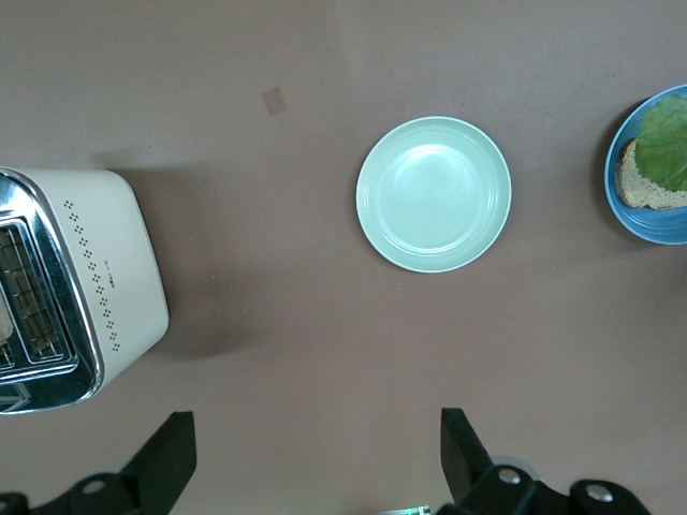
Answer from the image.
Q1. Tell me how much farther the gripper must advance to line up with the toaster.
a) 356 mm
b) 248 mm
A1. b

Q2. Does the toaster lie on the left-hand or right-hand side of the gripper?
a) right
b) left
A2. b

